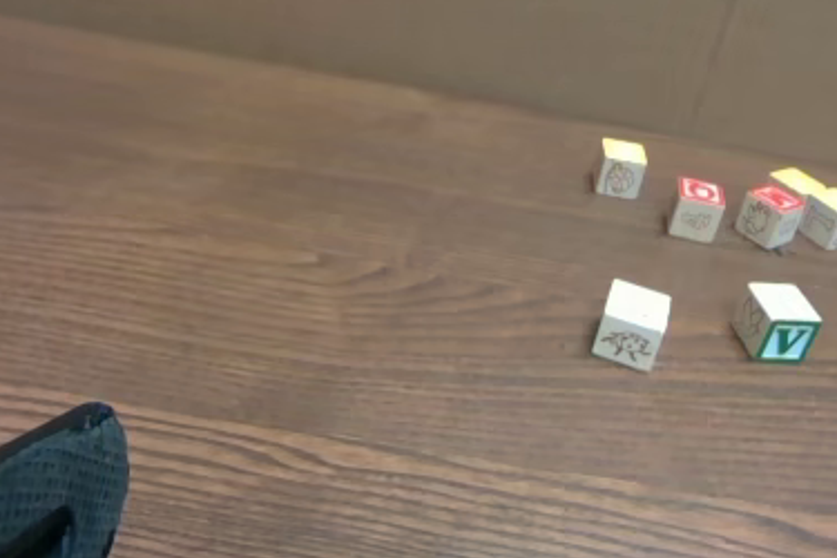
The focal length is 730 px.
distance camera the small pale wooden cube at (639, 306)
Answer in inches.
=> About 14.0in from the camera.
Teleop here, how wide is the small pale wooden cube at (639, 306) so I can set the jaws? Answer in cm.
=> Maybe 2.9cm.
